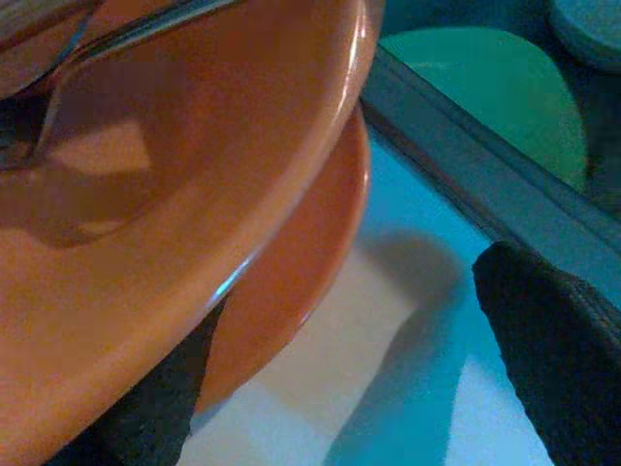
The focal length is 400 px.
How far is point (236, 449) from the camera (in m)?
0.093
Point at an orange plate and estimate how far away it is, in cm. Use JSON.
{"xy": [248, 332], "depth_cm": 8.5}
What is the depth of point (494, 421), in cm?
9.6
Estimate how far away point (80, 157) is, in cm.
11.2
